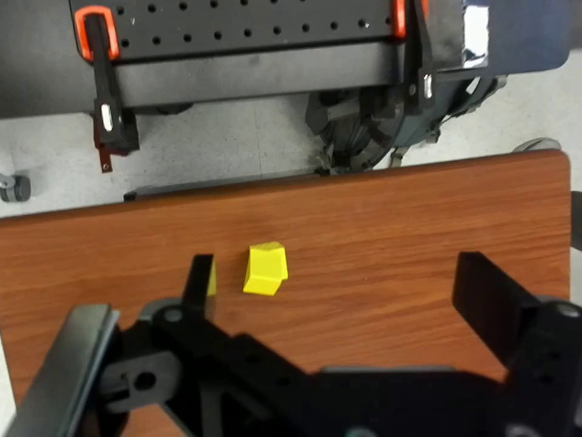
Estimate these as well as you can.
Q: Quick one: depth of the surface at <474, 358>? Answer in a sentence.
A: The estimated depth of the surface at <474, 358> from the camera is 512 millimetres.
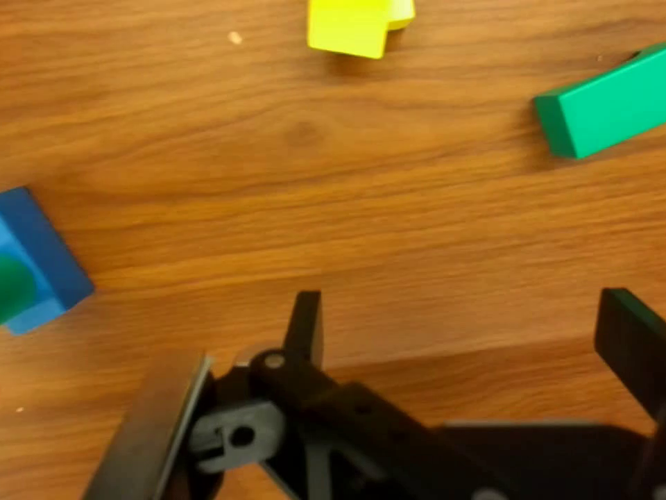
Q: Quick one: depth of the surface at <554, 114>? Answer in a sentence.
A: The estimated depth of the surface at <554, 114> from the camera is 216 millimetres.
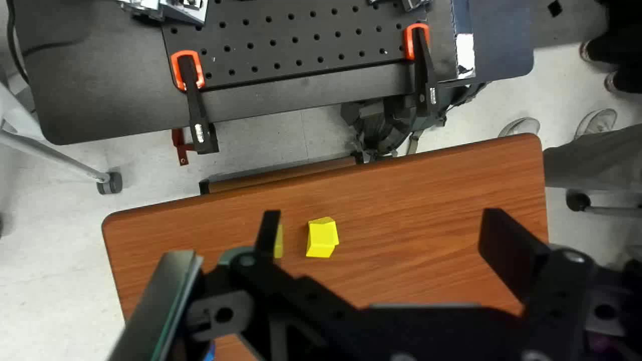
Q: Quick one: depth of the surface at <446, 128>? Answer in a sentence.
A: The estimated depth of the surface at <446, 128> from the camera is 1355 millimetres.
